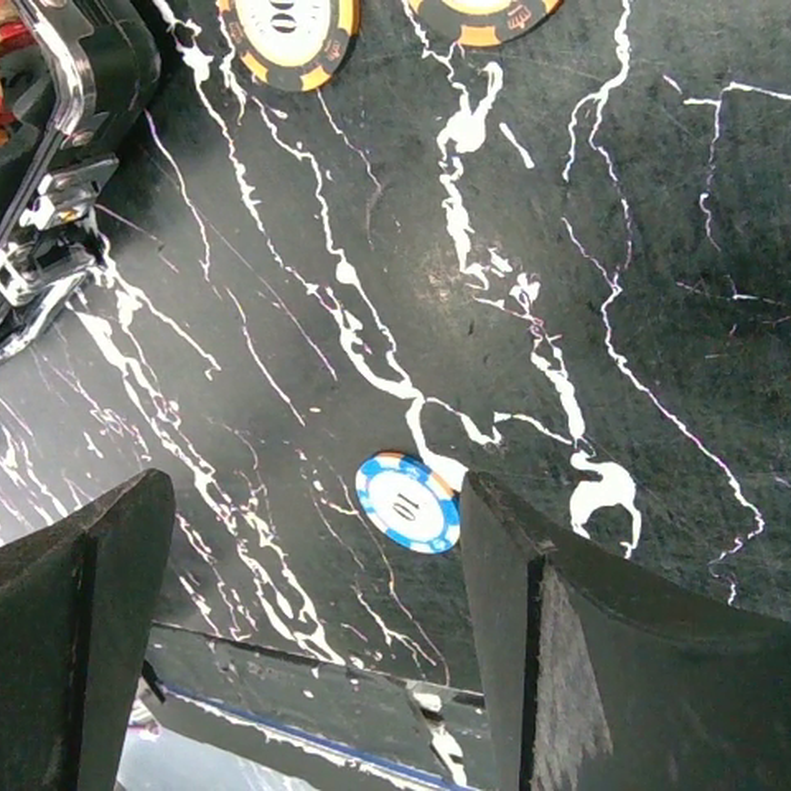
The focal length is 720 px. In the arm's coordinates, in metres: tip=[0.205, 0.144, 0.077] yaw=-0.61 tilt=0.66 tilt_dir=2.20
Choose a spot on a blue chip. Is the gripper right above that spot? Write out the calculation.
Blue chip: pixel (407, 503)
Going straight down, the gripper lands at: (462, 344)
Error right in the picture ≈ -0.012 m
Error up in the picture ≈ -0.067 m
Picture right, in the arm's axes = (cos(yaw), sin(yaw)) = (cos(-0.61), sin(-0.61)) = (0.820, -0.573)
Picture up, in the arm's axes = (-sin(yaw), cos(yaw)) = (0.573, 0.820)
Move = error right × picture right + error up × picture up = -0.012 × (0.820, -0.573) + (-0.067) × (0.573, 0.820) = (-0.048, -0.048) m
Target = tip + move = (0.205, 0.144) + (-0.048, -0.048) = (0.157, 0.096) m
Length of the move = √((-0.048)² + (-0.048)²) = 0.068 m
Lined up (within 0.02 m)? 0.068 ≥ 0.02, so no
